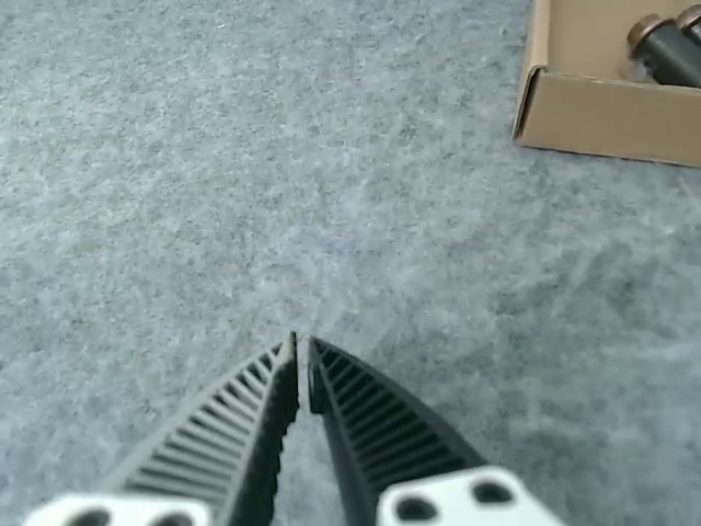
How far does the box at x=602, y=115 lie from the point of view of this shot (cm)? 19.8 cm
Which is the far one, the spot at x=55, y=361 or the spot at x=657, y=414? The spot at x=55, y=361
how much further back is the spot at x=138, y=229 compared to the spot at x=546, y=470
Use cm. 5.3 cm
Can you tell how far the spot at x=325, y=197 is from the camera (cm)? 20.9 cm
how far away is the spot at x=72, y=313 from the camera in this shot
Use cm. 20.2 cm
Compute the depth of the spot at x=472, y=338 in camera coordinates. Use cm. 17.9 cm
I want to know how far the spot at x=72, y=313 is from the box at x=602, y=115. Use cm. 22.8 cm
